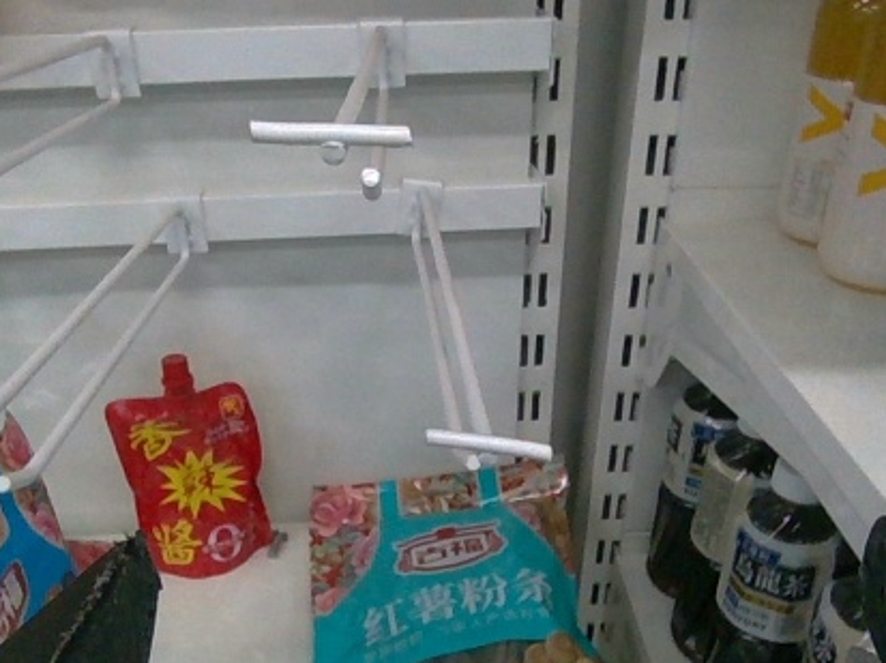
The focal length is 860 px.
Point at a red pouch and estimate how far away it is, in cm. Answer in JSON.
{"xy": [185, 445], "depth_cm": 59.5}
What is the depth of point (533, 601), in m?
0.537
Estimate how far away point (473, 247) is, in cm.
59.4
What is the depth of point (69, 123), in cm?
50.8
